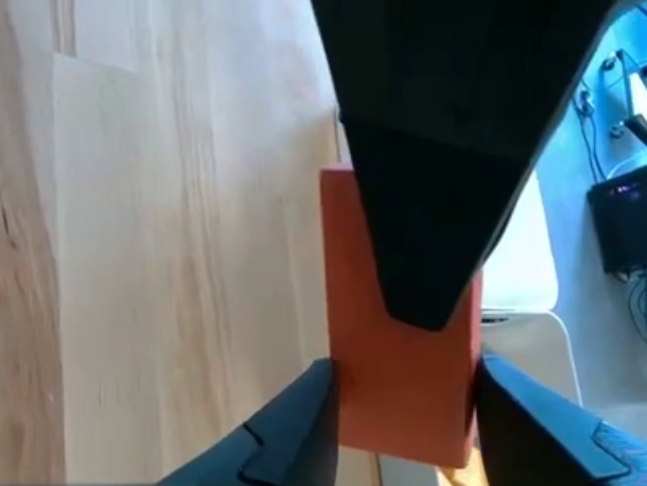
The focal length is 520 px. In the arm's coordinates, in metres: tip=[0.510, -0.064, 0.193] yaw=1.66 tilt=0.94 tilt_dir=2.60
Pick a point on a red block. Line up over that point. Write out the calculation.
Red block: pixel (406, 367)
Going straight down, the gripper lands at: (410, 380)
Offset right in the picture ≈ -0.009 m
Offset up in the picture ≈ 0.001 m
Picture right, in the arm's axes = (cos(yaw), sin(yaw)) = (cos(1.66), sin(1.66)) = (-0.089, 0.996)
Picture up, in the arm's axes = (-sin(yaw), cos(yaw)) = (-0.996, -0.089)
Move = offset right · picture right + offset up · picture up = -0.009 · (-0.089, 0.996) + 0.001 · (-0.996, -0.089) = (0.000, -0.009) m
Goal = tip + move = (0.510, -0.064) + (0.000, -0.009) = (0.510, -0.073) m
Distance to move = √(0.000² + (-0.009)²) = 0.009 m
Lined up before moving (within 0.02 m)? 0.009 < 0.02, so yes
